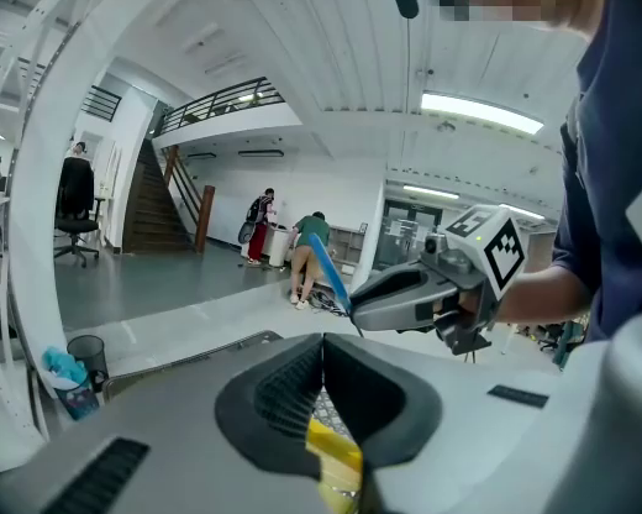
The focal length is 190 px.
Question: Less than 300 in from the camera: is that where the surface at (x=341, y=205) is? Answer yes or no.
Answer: Yes.

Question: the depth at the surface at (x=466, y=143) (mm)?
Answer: Around 1950 mm.

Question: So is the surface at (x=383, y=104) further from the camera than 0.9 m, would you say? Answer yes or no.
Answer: Yes.

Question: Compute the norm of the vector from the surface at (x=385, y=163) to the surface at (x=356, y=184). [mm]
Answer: Estimated: 724 mm.

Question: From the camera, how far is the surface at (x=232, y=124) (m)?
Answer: 2.556 m, roughly.

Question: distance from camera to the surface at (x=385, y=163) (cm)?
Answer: It's roughly 313.9 cm from the lens.

